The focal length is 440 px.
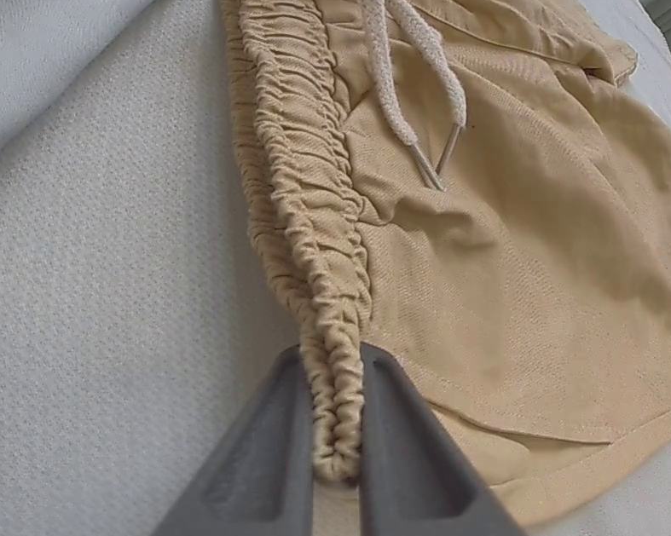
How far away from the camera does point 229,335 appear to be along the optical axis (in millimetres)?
110

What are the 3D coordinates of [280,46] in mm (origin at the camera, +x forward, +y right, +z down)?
(110, -15, -60)

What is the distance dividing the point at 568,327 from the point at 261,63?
0.165m

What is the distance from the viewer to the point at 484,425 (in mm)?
139

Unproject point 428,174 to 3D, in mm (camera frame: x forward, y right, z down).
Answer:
(137, 30, -29)

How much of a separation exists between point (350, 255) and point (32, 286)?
0.070 m

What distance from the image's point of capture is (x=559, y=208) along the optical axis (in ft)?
0.602

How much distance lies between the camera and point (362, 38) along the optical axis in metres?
0.124

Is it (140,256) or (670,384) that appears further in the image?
(670,384)

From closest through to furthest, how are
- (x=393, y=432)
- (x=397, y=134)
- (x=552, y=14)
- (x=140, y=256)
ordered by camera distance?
(x=393, y=432) < (x=140, y=256) < (x=397, y=134) < (x=552, y=14)

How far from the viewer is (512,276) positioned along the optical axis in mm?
162

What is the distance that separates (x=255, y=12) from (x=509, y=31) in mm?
167

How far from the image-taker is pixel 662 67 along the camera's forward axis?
2.197 feet

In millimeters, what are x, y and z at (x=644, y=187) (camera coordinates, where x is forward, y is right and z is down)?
(301, 241, -47)

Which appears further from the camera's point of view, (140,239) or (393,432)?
(140,239)

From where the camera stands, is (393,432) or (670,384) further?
(670,384)

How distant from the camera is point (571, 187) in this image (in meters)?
0.183

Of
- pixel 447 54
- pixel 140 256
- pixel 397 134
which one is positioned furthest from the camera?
pixel 447 54

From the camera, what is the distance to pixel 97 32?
0.093 m

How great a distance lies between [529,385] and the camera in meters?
0.159

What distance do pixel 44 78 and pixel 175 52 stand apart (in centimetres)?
4.5

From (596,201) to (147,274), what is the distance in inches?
7.69
